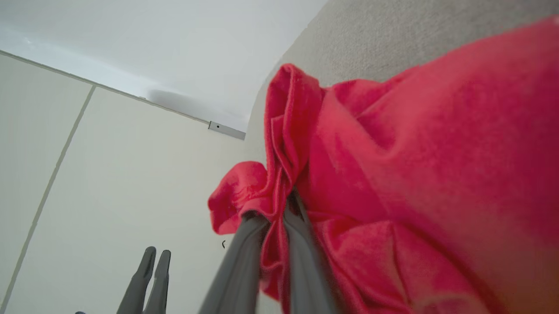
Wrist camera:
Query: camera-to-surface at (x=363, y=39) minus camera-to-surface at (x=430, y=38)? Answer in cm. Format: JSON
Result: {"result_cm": 6.4}
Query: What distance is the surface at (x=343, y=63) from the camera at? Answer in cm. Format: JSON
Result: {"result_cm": 20.8}
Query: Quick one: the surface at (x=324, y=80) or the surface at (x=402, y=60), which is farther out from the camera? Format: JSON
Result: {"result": "surface at (x=324, y=80)"}
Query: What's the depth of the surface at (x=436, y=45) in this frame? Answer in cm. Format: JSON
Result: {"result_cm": 12.1}
